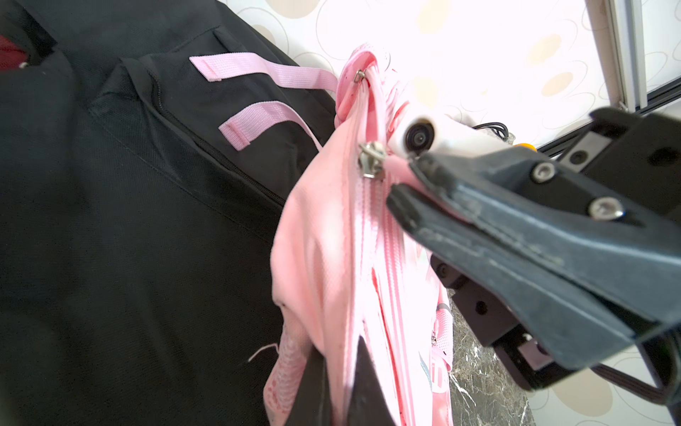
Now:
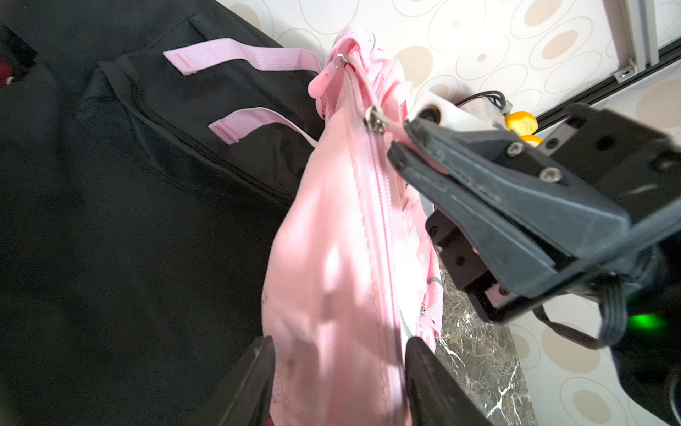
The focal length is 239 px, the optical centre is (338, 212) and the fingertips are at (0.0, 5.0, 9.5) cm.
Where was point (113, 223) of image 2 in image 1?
[118, 230]
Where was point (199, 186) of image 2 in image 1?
[213, 196]
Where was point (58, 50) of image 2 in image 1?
[79, 42]
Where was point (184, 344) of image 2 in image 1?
[190, 377]
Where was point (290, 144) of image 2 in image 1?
[305, 159]
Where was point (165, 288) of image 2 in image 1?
[171, 308]
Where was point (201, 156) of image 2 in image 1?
[218, 163]
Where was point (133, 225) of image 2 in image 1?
[140, 234]
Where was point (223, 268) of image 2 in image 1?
[234, 287]
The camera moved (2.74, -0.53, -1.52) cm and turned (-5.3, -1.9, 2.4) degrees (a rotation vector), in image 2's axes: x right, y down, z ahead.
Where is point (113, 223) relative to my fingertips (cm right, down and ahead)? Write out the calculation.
Same point in image 1: (118, 230)
Lens distortion: small
Corrected for the turn = (118, 230) rotated by (5.3, 1.9, -2.4) degrees = (134, 216)
Parallax in x = 134 - 113 = 21 px
Pixels from centre = 134 - 338 = -204 px
Depth = (focal length × move right - pixels from centre × move ahead) / parallax = (239 × 2.74 - (-204) × (-1.52)) / 21 = (654.86 - 310.08) / 21 = 344.78 / 21 = 16.4 cm
Right of the camera = (x - centre x) × depth / focal length = (113 - 338) × 16.4 / 239 = -15.4 cm
Down from the camera = (y - centre y) × depth / focal length = (223 - 212) × 16.4 / 239 = 0.8 cm
From the fingertips = (right, down, depth) - fingertips = (-15.4, 0.8, 16.4) - (0.0, 5.0, 9.5) = (-15.4, -4.2, 6.9) cm
Would the fingertips close on that exact spot? no
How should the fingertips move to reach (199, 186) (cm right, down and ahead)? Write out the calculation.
Same point in image 1: (213, 196)
Lens distortion: small
Corrected for the turn = (213, 196) rotated by (5.3, 1.9, -2.4) degrees = (221, 179)
Parallax in x = 221 - 199 = 22 px
Pixels from centre = 221 - 338 = -117 px
Depth = (focal length × move right - pixels from centre × move ahead) / parallax = (239 × 2.74 - (-117) × (-1.52)) / 22 = (654.86 - 177.84) / 22 = 477.02 / 22 = 21.7 cm
Right of the camera ≈ -12.7 cm
Down from the camera ≈ -2.2 cm
From the fingertips = (right, down, depth) - fingertips = (-12.7, -2.2, 21.7) - (0.0, 5.0, 9.5) = (-12.7, -7.2, 12.2) cm
Would the fingertips close on that exact spot? no
